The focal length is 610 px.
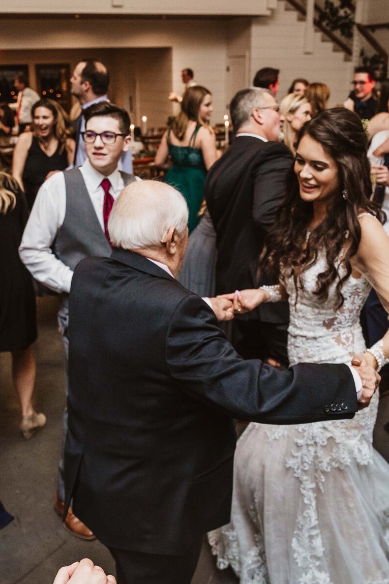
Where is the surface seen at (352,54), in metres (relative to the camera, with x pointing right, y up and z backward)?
(3.15, 4.75, -12.19)

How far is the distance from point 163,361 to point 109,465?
15.0 inches

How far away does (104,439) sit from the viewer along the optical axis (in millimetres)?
1593

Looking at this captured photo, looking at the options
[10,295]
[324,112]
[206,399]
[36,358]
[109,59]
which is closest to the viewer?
[206,399]

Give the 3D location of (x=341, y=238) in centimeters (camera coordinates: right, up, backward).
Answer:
(50, 18, -209)

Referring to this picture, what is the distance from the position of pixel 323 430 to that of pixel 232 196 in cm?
138

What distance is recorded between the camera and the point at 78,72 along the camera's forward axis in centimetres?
420

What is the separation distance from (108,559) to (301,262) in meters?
1.52

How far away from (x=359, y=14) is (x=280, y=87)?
2592mm

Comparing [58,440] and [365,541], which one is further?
[58,440]

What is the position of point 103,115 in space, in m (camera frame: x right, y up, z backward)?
(-0.39, 0.76, -2.60)

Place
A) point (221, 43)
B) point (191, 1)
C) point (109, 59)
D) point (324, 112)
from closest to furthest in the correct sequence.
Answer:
point (324, 112) < point (191, 1) < point (221, 43) < point (109, 59)

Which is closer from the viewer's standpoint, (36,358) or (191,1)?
(36,358)

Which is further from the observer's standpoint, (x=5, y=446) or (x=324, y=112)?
(x=5, y=446)

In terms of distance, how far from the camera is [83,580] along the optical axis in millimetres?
944

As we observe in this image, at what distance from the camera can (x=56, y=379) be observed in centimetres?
414

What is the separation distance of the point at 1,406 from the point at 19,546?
1325mm

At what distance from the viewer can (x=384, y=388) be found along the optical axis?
3.92 m

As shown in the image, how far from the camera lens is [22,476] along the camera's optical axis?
3150 millimetres

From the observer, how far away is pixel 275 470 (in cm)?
224

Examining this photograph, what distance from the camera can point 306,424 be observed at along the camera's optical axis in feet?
7.28

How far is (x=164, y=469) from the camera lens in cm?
157

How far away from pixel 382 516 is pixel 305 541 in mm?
378
